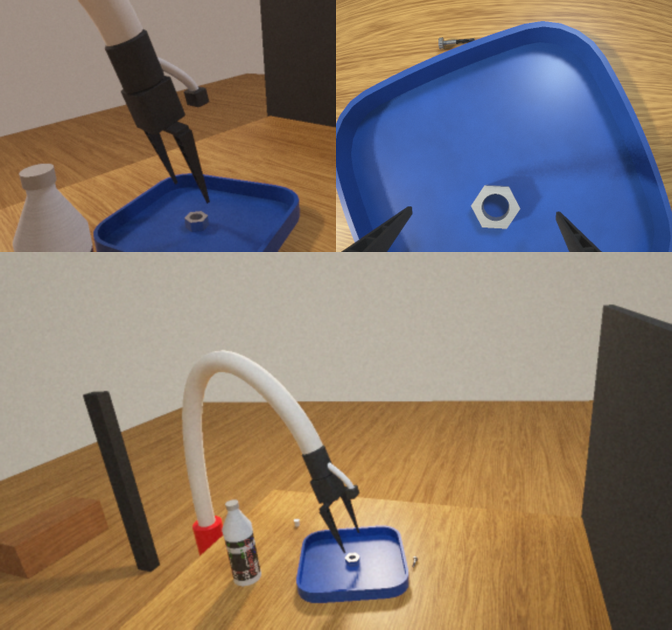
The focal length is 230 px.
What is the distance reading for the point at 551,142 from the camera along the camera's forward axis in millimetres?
193

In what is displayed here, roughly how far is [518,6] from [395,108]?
0.538ft

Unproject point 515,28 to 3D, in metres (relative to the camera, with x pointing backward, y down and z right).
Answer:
(-0.187, -0.084, 0.009)

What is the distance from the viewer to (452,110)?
19.9 cm

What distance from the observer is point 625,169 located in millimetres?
188

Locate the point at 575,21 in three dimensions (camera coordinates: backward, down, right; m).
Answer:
(-0.223, -0.112, 0.076)

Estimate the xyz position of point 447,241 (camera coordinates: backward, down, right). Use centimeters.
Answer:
(-17.5, 9.7, -4.8)

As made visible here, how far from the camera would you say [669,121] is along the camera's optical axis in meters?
0.201

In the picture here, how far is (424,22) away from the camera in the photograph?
223 millimetres

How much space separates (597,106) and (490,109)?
0.097 meters

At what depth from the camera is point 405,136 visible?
194mm

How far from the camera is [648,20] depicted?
228 millimetres

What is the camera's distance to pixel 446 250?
17.3cm

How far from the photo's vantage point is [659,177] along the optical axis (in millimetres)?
160
